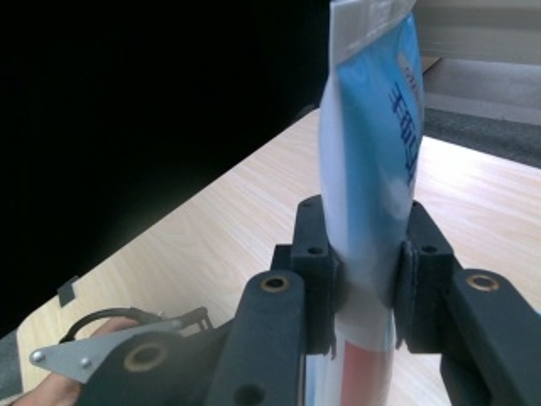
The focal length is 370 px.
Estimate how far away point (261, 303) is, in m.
0.065
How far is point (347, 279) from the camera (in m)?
0.083
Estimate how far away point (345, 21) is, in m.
0.060
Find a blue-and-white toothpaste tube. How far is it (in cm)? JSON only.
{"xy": [372, 97], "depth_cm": 6.5}
